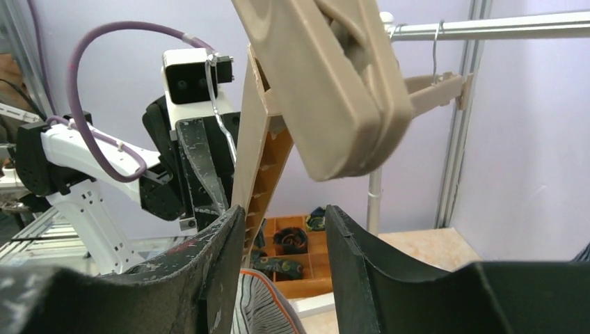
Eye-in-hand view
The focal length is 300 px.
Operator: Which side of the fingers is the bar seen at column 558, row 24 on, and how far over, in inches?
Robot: 8.5 to the right
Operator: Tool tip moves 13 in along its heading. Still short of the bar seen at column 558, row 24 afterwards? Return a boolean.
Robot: False
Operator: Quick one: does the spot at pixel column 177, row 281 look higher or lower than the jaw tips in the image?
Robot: Lower
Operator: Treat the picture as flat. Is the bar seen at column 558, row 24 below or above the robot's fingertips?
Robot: Above
